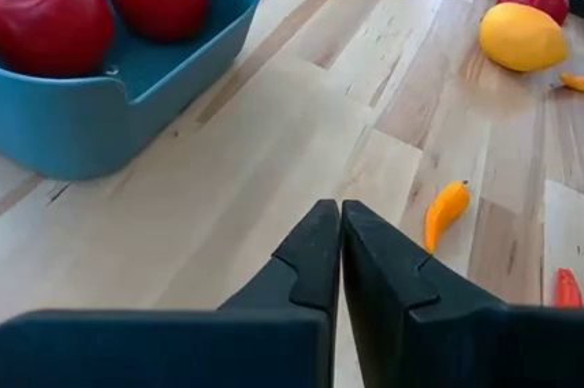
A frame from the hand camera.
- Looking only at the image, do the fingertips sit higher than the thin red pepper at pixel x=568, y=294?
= yes
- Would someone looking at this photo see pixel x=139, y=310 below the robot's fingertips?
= yes
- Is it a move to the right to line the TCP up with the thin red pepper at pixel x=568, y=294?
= yes
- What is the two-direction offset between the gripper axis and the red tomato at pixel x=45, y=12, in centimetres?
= 14.8 left / 4.2 up
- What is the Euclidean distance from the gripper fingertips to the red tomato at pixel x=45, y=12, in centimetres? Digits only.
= 21.4
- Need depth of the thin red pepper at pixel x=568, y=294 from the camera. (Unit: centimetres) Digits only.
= 24.0
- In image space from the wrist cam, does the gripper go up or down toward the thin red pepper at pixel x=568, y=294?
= down
